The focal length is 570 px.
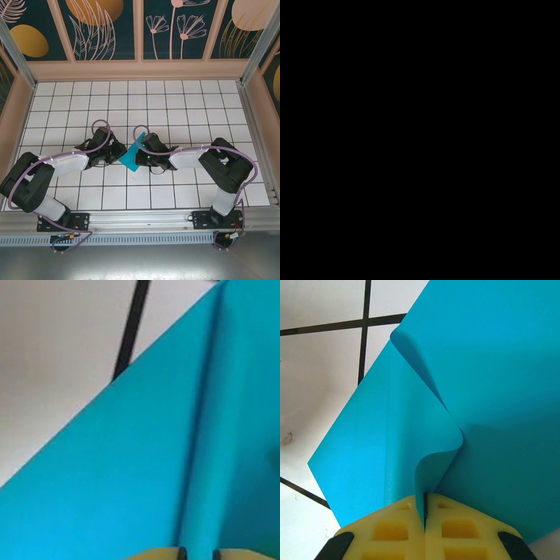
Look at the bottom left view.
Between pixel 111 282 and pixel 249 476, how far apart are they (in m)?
0.070

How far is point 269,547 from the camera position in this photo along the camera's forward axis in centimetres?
14.9

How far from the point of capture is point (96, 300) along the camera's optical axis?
11.9cm

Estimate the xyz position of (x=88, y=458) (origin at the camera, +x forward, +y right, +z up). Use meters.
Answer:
(0.128, -0.011, -0.008)

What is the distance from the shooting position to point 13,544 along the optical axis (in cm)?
12.2

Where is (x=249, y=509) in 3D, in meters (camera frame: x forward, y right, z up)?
(0.155, 0.030, -0.024)

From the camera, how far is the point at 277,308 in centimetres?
15.2

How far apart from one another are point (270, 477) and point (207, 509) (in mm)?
26

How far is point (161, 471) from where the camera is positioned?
0.464 ft

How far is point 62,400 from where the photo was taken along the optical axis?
4.73 inches

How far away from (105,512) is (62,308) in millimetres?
48

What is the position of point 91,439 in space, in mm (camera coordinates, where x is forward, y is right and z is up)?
(127, -10, -4)

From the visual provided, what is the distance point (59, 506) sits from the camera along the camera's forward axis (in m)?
0.127

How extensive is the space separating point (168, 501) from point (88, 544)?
2.3 centimetres

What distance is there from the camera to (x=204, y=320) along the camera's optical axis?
0.137m

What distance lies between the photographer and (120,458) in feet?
0.436
